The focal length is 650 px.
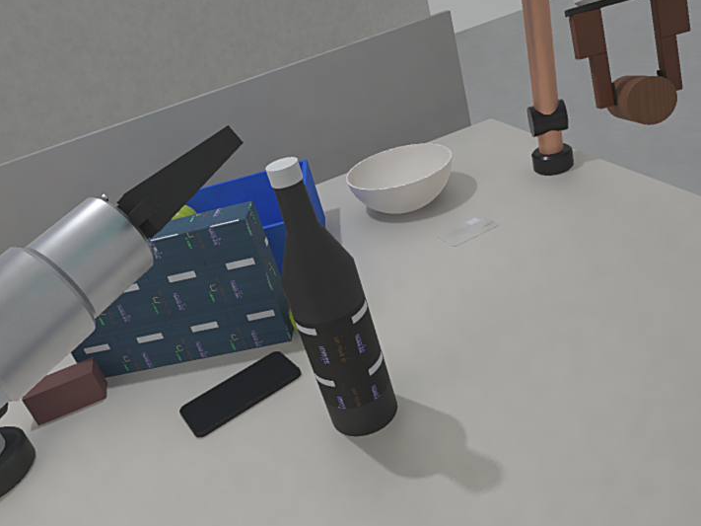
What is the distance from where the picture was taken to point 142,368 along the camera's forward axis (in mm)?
919

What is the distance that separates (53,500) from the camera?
2.403 ft

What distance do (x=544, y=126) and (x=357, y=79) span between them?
0.523m

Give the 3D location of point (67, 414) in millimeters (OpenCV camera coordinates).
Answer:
(-383, 205, 875)

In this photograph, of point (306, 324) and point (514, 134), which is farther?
point (514, 134)

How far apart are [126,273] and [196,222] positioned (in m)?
0.433

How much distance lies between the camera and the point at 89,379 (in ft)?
2.844

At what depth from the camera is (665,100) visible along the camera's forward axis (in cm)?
56.0

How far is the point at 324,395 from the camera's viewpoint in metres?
0.684

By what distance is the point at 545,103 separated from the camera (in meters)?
1.063

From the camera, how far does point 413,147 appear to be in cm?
121.7

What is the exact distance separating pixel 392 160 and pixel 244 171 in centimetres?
39.3

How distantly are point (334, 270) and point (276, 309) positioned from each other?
0.890ft

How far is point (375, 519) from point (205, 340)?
1.285 ft

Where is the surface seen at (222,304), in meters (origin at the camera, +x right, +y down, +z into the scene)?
(-0.170, 0.055, 0.860)

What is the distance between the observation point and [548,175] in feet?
3.671

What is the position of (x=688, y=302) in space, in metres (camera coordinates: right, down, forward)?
(0.384, 0.045, 0.740)

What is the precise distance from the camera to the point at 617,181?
1.037 metres

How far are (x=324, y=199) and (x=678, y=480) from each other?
87.3 centimetres
